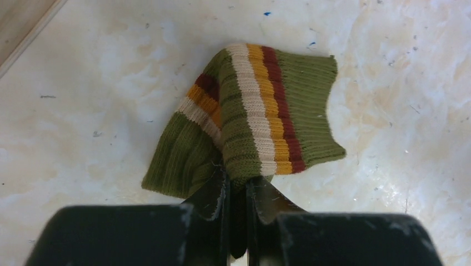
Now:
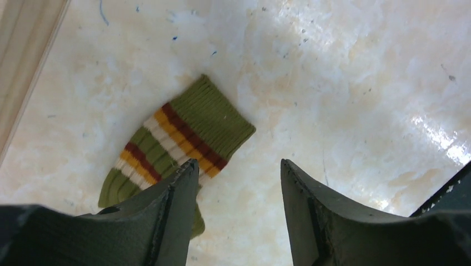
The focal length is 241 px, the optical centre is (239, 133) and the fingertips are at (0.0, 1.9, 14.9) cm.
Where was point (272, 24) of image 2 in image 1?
[385, 21]
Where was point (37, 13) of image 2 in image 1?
out of view
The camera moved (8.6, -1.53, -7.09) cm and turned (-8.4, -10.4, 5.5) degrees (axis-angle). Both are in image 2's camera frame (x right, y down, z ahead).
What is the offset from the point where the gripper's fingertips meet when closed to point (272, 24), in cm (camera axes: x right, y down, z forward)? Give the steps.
In image 1: (385, 21)
Lens distortion: small
Without the rotation = (385, 21) rotated by (8.4, 10.4, -5.5) degrees = (455, -67)
Disparity in x = 455 - 272 = 183 px
Pixels from centre = 455 - 239 = 216 px
Depth = (focal length * move right - pixels from centre * move ahead) / disparity = (241 * 8.6 - 216 * (-7.09)) / 183 = (2072.6 - (-1531.44)) / 183 = 3604.04 / 183 = 19.7 cm
Right of the camera = (x - centre x) * depth / focal length = (272 - 239) * 19.7 / 241 = 2.7 cm
Down from the camera = (y - centre y) * depth / focal length = (24 - 133) * 19.7 / 241 = -8.9 cm
Offset = (right, down, depth) - fingertips = (2.7, -8.9, 19.7) - (0.0, 1.9, 14.9) = (2.7, -10.8, 4.8) cm
Between the fingers? no
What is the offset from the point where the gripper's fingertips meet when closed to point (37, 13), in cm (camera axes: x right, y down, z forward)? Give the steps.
In image 1: out of view, so can't triangulate
Depth by eye ~ 17.8 cm
Right of the camera ~ -15.1 cm
Down from the camera ~ -9.0 cm
Offset = (right, down, depth) - fingertips = (-15.1, -9.0, 17.8) - (0.0, 1.9, 14.9) = (-15.1, -10.9, 2.9) cm
Between the fingers? no
